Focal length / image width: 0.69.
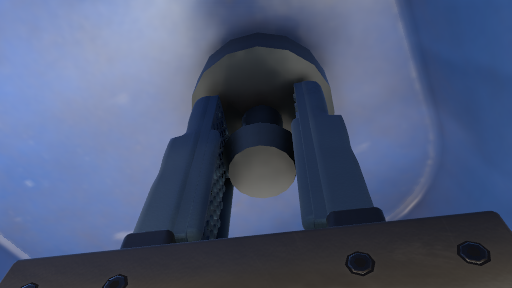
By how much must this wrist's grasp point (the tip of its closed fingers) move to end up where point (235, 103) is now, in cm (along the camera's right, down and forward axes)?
(-1.1, -0.6, -0.2)

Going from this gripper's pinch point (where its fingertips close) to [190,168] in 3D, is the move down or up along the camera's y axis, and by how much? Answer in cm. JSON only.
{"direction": "down", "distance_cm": 1.9}

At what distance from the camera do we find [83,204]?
0.730ft

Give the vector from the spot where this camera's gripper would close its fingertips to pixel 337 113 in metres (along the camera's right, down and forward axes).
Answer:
(0.039, -0.004, 0.030)

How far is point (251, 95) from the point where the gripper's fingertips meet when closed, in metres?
0.011

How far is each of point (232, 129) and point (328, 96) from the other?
1.73 inches

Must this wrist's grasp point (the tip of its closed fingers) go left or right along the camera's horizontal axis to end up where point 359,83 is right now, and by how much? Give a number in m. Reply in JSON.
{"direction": "right", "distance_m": 0.048}

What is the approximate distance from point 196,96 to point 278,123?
0.124ft

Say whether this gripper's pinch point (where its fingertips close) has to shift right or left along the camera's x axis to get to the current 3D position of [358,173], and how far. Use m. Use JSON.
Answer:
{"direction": "right", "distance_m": 0.024}

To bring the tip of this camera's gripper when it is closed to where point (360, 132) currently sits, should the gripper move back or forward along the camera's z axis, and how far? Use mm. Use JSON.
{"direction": "forward", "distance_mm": 36}

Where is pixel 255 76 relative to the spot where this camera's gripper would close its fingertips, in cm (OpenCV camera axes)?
(-0.3, -1.6, -0.7)

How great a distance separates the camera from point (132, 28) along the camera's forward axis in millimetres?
161

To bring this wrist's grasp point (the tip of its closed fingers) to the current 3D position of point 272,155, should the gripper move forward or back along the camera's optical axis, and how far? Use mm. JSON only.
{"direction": "back", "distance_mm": 31}

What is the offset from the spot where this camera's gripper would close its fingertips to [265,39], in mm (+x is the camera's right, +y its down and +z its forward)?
(2, -33, -3)

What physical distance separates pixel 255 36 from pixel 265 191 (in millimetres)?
67

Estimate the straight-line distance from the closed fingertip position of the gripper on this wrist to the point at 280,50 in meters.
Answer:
0.029

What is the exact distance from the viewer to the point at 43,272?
7.0 centimetres

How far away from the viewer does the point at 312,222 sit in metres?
0.083

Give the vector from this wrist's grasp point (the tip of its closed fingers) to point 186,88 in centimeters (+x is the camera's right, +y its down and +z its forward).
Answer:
(-3.7, -1.6, 2.4)

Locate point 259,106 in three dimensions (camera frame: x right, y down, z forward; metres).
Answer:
(0.001, -0.016, 0.149)
